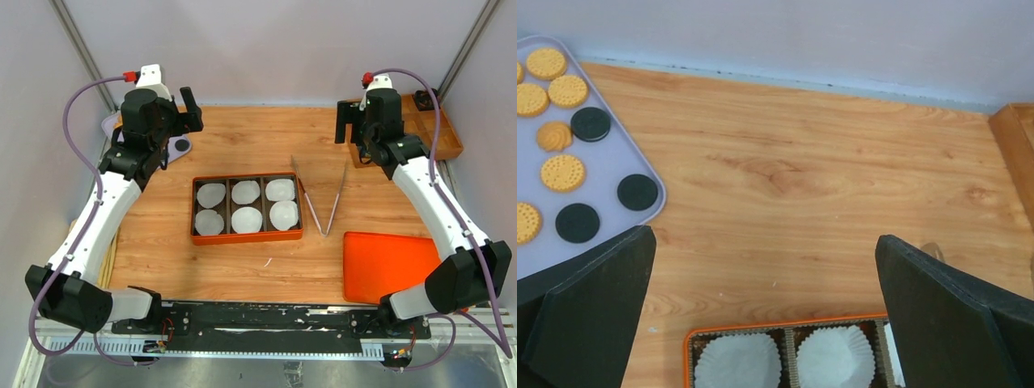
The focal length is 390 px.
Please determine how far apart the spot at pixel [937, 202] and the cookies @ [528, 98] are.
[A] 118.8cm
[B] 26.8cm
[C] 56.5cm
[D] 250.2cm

C

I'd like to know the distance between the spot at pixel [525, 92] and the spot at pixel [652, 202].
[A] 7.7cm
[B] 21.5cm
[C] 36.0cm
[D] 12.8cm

B

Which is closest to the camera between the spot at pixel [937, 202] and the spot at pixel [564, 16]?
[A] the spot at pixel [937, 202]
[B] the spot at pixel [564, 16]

B

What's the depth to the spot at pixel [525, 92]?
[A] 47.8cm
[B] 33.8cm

A

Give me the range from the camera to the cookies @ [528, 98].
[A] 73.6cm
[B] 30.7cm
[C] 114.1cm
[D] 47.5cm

D

